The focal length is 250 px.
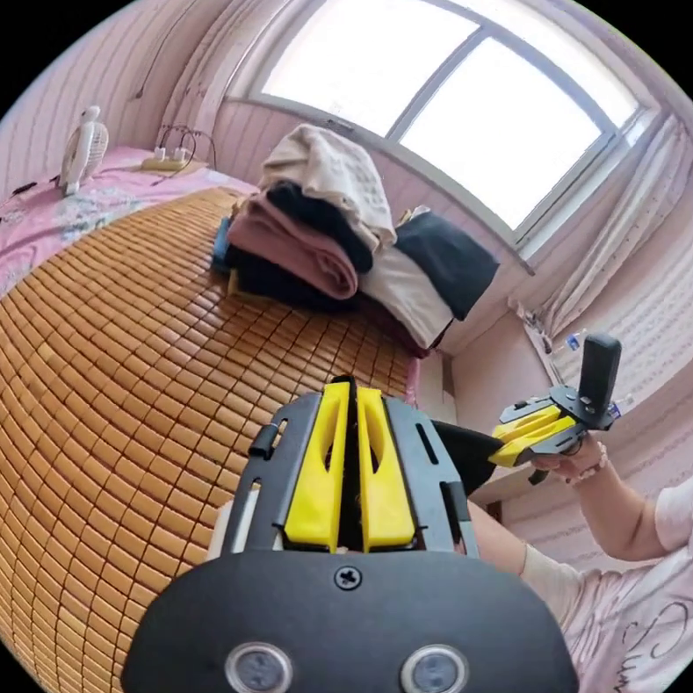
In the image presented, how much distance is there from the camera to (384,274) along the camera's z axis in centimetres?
50.3

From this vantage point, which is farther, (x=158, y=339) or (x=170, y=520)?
(x=158, y=339)

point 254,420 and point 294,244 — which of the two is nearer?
point 254,420

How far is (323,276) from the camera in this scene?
0.476 metres

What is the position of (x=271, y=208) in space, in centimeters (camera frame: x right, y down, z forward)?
(-13.5, -25.2, 40.7)

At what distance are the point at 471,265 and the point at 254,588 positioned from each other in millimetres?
664

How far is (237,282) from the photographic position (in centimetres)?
47.0

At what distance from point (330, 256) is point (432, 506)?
1.462ft

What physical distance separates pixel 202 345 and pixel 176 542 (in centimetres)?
27.9

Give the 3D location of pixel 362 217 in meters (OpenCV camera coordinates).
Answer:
(0.027, -0.244, 0.438)

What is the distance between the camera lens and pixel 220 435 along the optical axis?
0.281 metres

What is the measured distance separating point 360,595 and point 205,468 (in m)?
0.286

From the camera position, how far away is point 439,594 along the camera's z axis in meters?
0.033

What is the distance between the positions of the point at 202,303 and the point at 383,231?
364 mm

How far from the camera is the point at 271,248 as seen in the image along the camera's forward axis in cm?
44.6

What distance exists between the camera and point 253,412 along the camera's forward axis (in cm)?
32.4

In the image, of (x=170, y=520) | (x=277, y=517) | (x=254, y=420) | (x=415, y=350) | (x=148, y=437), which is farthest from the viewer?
(x=415, y=350)

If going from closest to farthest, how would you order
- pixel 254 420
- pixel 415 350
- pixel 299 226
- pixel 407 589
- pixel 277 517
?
1. pixel 407 589
2. pixel 277 517
3. pixel 254 420
4. pixel 299 226
5. pixel 415 350

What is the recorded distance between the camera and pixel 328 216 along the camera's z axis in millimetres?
420

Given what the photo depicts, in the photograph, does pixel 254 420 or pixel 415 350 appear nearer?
pixel 254 420

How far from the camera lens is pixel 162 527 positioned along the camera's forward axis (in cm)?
17.6

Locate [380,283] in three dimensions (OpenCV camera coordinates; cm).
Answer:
(6.9, -13.1, 50.3)

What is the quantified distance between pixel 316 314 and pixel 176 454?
0.380m
